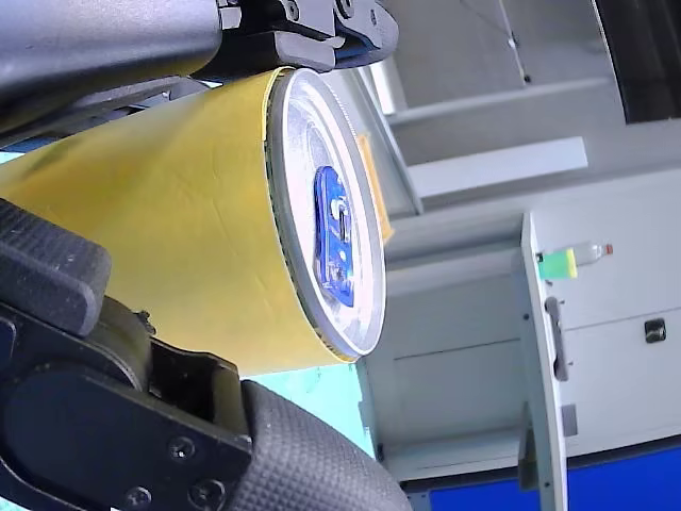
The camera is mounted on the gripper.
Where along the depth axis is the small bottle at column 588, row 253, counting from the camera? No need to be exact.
6 ft.
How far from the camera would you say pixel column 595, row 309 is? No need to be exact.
7 ft.
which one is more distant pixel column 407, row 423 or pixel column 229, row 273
Pixel column 407, row 423.
